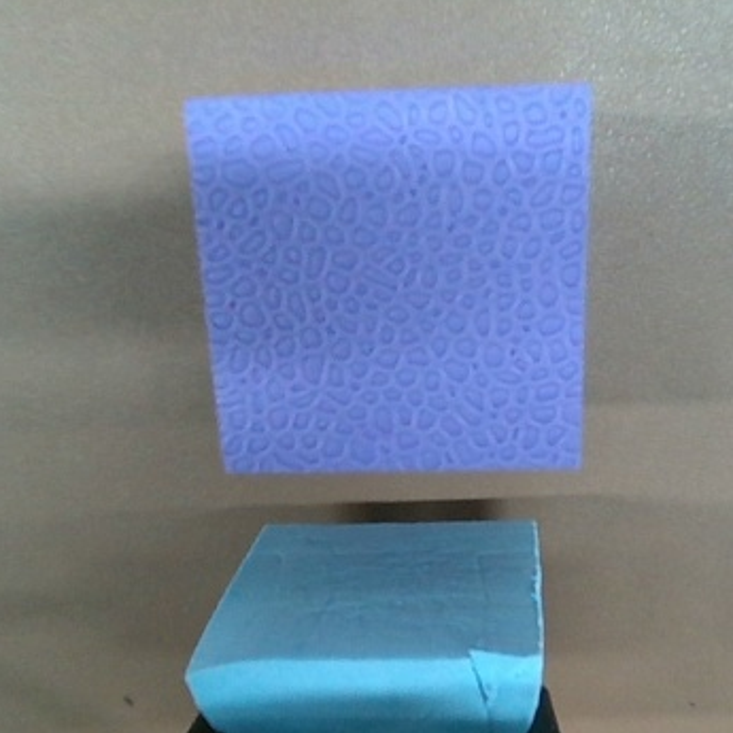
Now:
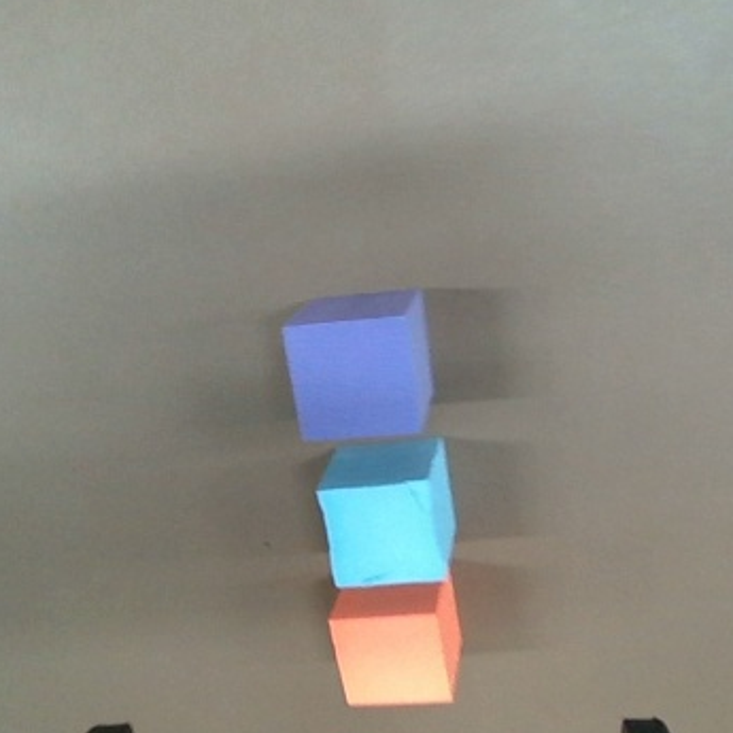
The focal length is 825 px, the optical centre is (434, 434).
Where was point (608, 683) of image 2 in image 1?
out of view
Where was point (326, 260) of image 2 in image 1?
[299, 22]
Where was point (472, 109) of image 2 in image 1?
out of view
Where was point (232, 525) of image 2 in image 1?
[34, 660]
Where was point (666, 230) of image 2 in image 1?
out of view
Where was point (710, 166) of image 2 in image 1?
out of view
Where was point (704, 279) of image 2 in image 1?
out of view
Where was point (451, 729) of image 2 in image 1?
out of view
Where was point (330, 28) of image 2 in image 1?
out of view
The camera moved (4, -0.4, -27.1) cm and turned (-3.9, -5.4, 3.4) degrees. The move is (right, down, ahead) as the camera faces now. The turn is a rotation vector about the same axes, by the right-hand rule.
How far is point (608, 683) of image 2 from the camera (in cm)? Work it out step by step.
Match in image 1: out of view, so can't triangulate
Estimated depth ≈ 52.5 cm
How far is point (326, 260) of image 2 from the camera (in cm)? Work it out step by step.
Match in image 1: (299, 22)
Lens distortion: small
Without the rotation = (299, 22) rotated by (3.9, 5.4, -3.4) degrees = (348, -38)
Disparity in y = -38 − 260 = -298 px
Pixels from centre = -38 − 434 = -472 px
Depth = (focal length × move down − pixels from centre × move ahead) / disparity = (825 × (-0.4) − (-472) × (-27.1)) / (-298) = (-330 − 12791.2) / (-298) = -13121.2 / (-298) = 44.0 cm
